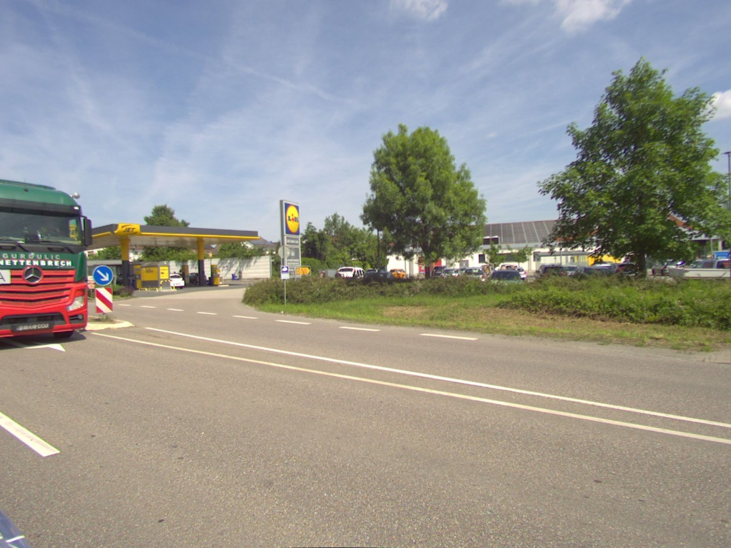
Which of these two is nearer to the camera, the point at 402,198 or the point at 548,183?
the point at 402,198

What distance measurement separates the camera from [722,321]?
1230cm

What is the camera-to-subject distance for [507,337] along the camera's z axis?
10.8m

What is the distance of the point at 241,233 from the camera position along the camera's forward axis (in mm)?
49784

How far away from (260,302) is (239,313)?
266 cm

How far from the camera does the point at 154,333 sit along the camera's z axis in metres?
12.3

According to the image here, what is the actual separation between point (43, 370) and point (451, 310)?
12.4m

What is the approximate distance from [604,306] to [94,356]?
13.8m

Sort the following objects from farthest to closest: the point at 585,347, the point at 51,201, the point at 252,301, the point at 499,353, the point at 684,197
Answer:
the point at 252,301, the point at 684,197, the point at 51,201, the point at 585,347, the point at 499,353

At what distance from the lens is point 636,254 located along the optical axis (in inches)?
793

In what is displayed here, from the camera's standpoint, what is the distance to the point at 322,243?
77.8 metres

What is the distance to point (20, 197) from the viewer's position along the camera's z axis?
10.6 meters

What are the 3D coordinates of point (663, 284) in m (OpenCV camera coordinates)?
(11.15, 0.37, 17.78)

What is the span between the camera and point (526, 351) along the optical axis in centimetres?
877

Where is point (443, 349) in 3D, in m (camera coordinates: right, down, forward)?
(1.54, 1.46, 9.17)

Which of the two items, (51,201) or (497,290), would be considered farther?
(497,290)

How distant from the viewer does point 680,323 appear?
12.8 meters

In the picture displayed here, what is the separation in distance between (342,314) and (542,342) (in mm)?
8782

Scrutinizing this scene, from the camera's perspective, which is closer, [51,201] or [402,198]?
[51,201]

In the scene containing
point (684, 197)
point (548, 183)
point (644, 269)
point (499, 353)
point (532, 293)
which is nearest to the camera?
point (499, 353)

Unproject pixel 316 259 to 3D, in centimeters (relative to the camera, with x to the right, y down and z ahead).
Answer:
(-842, -250, 7833)

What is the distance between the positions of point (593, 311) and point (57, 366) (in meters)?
14.2

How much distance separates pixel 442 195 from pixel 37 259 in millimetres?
14925
